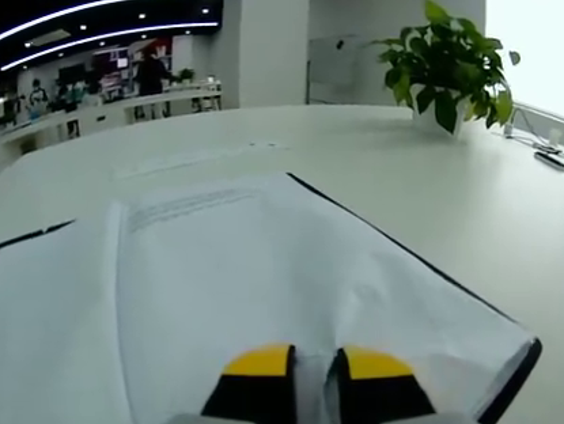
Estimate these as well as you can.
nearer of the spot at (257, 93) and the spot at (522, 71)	the spot at (522, 71)
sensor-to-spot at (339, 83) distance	3.01 m
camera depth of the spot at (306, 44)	2.57 m
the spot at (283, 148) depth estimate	0.46 m
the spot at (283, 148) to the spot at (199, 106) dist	4.68 m
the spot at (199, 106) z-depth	4.57 m
